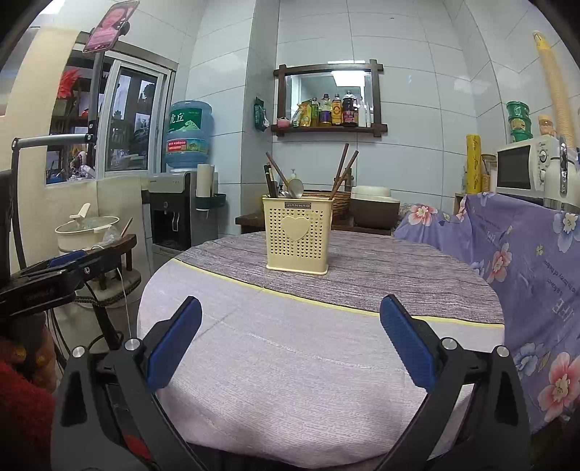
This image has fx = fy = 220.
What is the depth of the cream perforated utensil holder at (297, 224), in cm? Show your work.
Real size ≈ 12.9 cm
Opposite edges: (266, 233), (328, 236)
Apparent size = √((328 - 266)² + (236 - 233)²) = 62 px
Depth = focal length · real size / apparent size = 220 · 12.9 / 62 = 45.8 cm
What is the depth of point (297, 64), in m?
1.30
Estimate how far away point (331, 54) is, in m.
1.20
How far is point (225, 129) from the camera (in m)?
1.15
